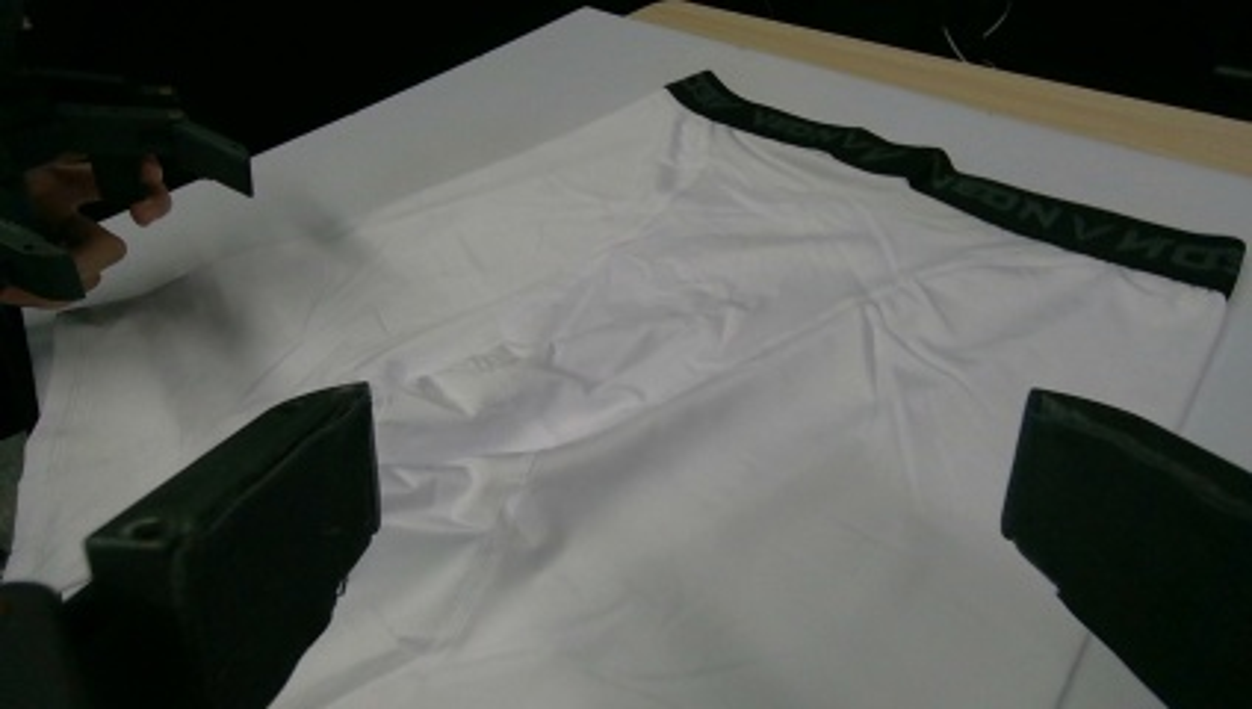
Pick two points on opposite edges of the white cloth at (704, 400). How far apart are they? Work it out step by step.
True size ≈ 50.8 cm
Endpoints: (45, 400), (1188, 400)
Size in pixels = 1188 - 45 = 1143 px
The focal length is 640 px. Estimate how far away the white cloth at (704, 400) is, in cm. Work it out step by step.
Depth = focal length × true size / size in pixels = 640 × 50.8 / 1143 = 28.4 cm
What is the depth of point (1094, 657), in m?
0.172
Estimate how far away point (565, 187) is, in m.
0.391
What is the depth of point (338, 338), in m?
0.327
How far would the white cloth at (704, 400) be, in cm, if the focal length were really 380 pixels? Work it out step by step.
Depth = focal length × true size / size in pixels = 380 × 50.8 / 1143 = 16.9 cm
